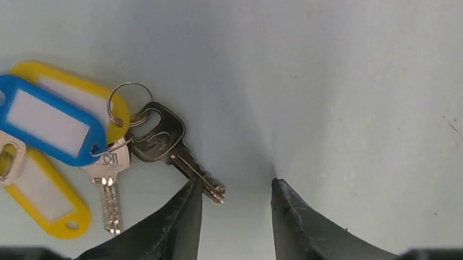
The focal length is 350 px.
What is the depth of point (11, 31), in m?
0.128
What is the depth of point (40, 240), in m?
0.159
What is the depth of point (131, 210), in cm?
15.7
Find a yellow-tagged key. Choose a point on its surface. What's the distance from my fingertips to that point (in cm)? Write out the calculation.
Where the fingertips would meet: pixel (235, 187), depth ≈ 14.9 cm
Yellow-tagged key: pixel (43, 192), depth ≈ 14.8 cm
Forward = object depth - fingertip depth = 14.8 - 14.9 = -0.1 cm
Right of the fingertips ≈ -8.1 cm
Down from the fingertips ≈ 0.2 cm
Total distance = √(forward² + right² + down²) = √((-0.1)² + (-8.1)² + 0.2²) = 8.1 cm
